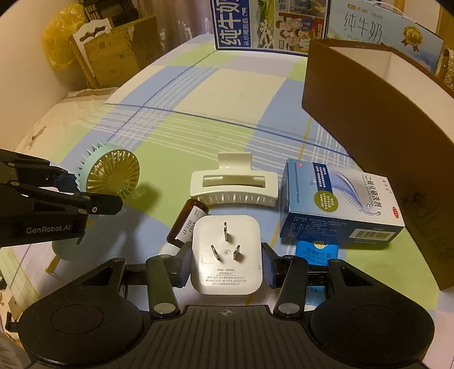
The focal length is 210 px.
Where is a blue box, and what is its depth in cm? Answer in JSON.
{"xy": [338, 202], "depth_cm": 15.8}
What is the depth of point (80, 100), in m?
0.990
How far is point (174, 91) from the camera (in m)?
0.360
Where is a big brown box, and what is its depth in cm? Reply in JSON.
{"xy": [377, 119], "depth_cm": 17.7}
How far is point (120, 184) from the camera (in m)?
0.188
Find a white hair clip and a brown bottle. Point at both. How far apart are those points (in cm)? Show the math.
White hair clip: pixel (234, 185), depth ≈ 20.1 cm
Brown bottle: pixel (187, 224), depth ≈ 18.2 cm
Difference across the image ≈ 5.4 cm
Depth difference = 20.1 - 18.2 = 1.9 cm
Distance = √(difference across the image² + depth difference²) = √(5.4² + 1.9²) = 5.7 cm
